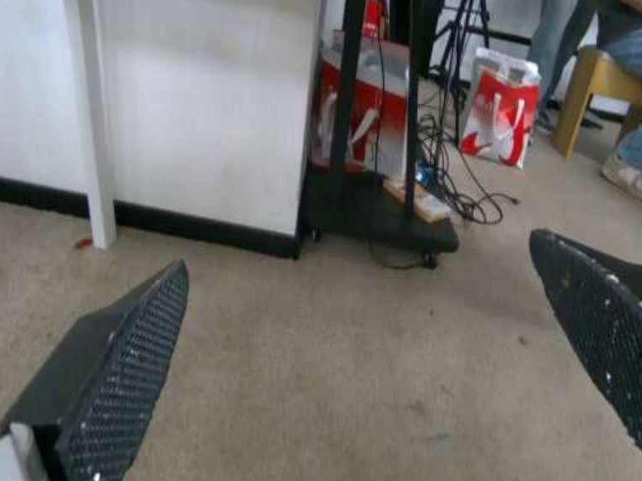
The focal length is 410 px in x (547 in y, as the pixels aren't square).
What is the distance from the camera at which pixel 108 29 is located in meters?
0.828

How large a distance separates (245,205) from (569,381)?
0.759 meters

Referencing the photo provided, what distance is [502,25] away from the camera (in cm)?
260.1

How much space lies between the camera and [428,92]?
2510mm

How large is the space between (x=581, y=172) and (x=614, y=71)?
0.359m

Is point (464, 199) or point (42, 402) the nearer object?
point (42, 402)

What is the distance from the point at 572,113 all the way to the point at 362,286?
1.624 m

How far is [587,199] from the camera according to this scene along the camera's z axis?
1.642 m

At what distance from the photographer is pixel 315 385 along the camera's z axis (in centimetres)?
74.3

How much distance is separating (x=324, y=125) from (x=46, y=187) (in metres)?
0.697

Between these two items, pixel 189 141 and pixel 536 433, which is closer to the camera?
pixel 536 433

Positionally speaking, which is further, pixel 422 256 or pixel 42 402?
pixel 422 256

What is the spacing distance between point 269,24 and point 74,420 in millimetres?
827

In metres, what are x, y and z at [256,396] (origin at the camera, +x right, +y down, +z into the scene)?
(-0.109, 0.200, 0.704)

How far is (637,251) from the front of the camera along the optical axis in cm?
137.9

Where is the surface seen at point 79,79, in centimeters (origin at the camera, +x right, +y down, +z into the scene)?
(-45.9, -22.9, 77.1)

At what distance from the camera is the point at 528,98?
1.652m

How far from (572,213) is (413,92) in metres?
0.914

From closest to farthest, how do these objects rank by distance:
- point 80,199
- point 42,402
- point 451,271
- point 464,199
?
1. point 42,402
2. point 80,199
3. point 451,271
4. point 464,199

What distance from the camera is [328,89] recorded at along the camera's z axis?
108.2 cm

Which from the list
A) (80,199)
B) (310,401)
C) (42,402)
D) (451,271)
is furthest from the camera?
(451,271)

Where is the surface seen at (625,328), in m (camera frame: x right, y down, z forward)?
(0.062, 0.014, 0.084)

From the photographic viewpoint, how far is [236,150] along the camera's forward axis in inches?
36.03
